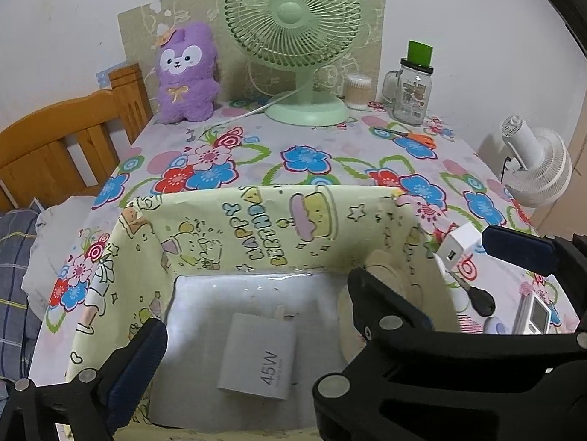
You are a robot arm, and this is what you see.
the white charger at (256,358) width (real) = 47mm
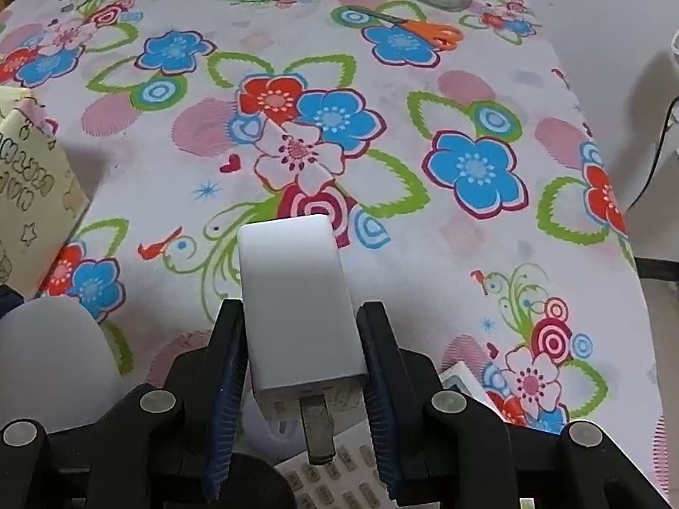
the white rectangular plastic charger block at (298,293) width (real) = 25mm
